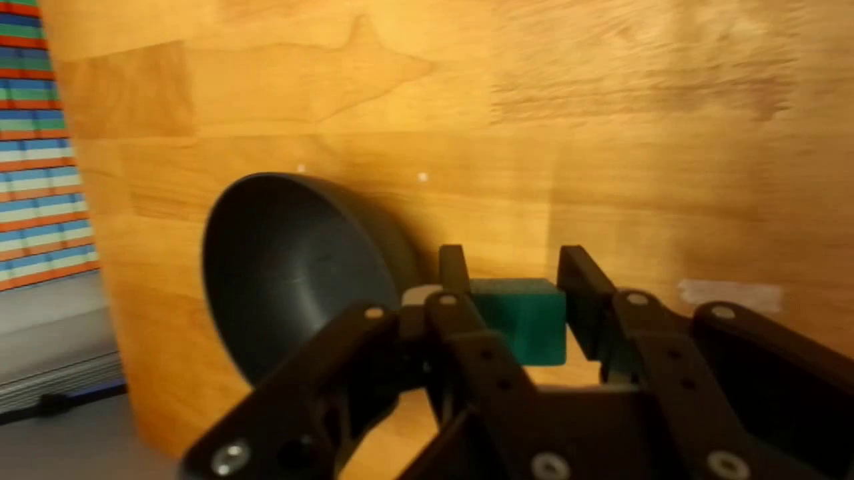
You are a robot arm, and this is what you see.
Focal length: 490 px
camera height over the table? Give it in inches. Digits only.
10.2
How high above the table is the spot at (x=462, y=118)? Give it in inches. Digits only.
0.0
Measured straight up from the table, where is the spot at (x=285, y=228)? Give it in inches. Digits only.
0.7
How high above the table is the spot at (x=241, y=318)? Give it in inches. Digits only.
1.9
